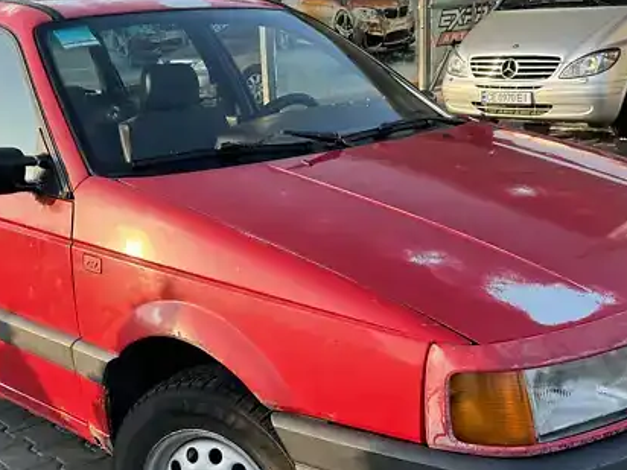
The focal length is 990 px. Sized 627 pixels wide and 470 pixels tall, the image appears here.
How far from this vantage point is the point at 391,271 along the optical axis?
252cm

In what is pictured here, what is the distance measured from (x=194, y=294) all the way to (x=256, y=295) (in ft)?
0.76

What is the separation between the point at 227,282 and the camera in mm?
2640

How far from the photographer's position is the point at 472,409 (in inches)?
91.2

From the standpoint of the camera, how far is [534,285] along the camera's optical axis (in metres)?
2.52

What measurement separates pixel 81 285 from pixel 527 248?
4.46 ft

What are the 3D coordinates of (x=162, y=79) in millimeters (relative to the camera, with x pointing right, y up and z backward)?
(-525, 537, -3414)

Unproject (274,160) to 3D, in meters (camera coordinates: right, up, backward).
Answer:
(-0.13, 0.24, -3.25)

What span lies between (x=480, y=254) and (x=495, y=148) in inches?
42.2

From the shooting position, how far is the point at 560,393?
7.78ft

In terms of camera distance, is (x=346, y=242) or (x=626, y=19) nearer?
(x=346, y=242)

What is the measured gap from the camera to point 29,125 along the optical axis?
10.9 feet

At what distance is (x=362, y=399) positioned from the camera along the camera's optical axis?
2.40 metres

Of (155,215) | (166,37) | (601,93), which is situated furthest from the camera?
(601,93)

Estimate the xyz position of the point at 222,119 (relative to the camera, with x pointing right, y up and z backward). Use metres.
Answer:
(-0.31, 0.40, -3.43)

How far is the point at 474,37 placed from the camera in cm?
979

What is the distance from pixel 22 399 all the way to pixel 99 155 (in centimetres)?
101

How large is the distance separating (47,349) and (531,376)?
5.46 feet

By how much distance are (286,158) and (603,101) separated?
6.29 meters

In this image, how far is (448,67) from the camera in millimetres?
9901

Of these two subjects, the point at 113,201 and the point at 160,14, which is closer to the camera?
the point at 113,201

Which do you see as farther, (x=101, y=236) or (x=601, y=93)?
(x=601, y=93)

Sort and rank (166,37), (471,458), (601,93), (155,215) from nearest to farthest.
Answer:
1. (471,458)
2. (155,215)
3. (166,37)
4. (601,93)
